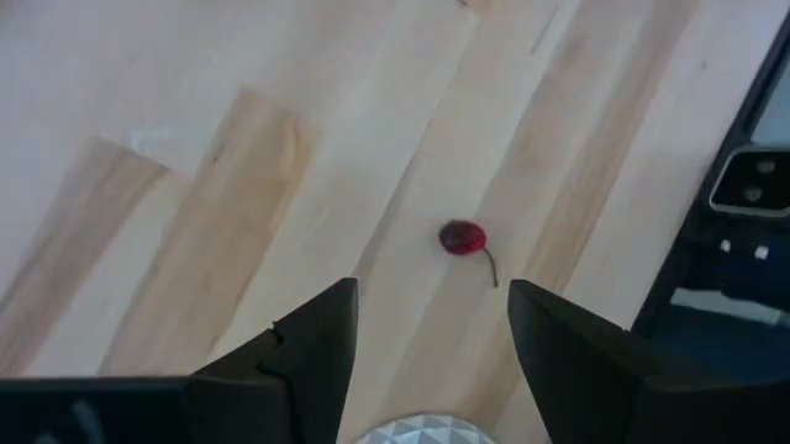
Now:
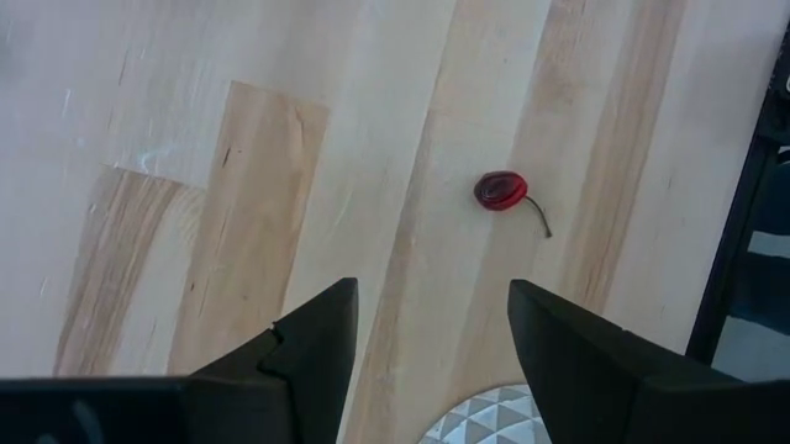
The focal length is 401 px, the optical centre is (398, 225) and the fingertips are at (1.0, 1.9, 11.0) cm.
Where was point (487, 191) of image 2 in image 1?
[450, 236]
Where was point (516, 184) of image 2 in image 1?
[477, 235]
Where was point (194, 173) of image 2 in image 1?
[183, 161]
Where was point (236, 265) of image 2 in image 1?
[204, 256]
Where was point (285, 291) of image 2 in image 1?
[246, 289]
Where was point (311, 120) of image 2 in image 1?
[306, 137]
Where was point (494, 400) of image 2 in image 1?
[418, 426]
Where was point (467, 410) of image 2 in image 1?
[391, 431]
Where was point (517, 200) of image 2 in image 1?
[475, 249]
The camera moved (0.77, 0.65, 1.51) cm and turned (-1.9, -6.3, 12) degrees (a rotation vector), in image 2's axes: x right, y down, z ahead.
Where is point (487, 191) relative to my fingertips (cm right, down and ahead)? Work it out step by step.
Same point in image 1: (450, 236)
Lens distortion: small
With the camera's turn undone = (450, 236) rotated by (1.9, 6.3, -12) degrees = (495, 207)
Parallax in y = 207 − 191 = 16 px
Pixels from centre = 207 − 225 = -18 px
Depth = (focal length × move down − pixels from centre × move ahead) ÷ parallax = (401 × 0.65 − (-18) × 1.51) ÷ 16 = (260.65 − (-27.18)) ÷ 16 = 287.83 ÷ 16 = 18.0 cm
Right of the camera = (x − centre x) × depth ÷ focal length = (487 − 398) × 18.0 ÷ 401 = 4.0 cm
Down from the camera = (y − centre y) × depth ÷ focal length = (191 − 225) × 18.0 ÷ 401 = -1.5 cm
Offset = (right, down, depth) − fingertips = (4.0, -1.5, 18.0) − (1.0, 1.9, 11.0) = (3.0, -3.4, 7.0) cm
Would closing now pinch that exact spot? no
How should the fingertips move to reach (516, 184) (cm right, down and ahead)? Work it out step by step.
Same point in image 1: (477, 235)
Lens distortion: small
With the camera's turn undone = (477, 235) rotated by (1.9, 6.3, -12) degrees = (523, 200)
Parallax in y = 200 − 184 = 16 px
Pixels from centre = 200 − 225 = -25 px
Depth = (focal length × move down − pixels from centre × move ahead) ÷ parallax = (401 × 0.65 − (-25) × 1.51) ÷ 16 = (260.65 − (-37.75)) ÷ 16 = 298.4 ÷ 16 = 18.6 cm
Right of the camera = (x − centre x) × depth ÷ focal length = (516 − 398) × 18.6 ÷ 401 = 5.5 cm
Down from the camera = (y − centre y) × depth ÷ focal length = (184 − 225) × 18.6 ÷ 401 = -1.9 cm
Offset = (right, down, depth) − fingertips = (5.5, -1.9, 18.6) − (1.0, 1.9, 11.0) = (4.5, -3.8, 7.6) cm
Would closing now pinch that exact spot? no
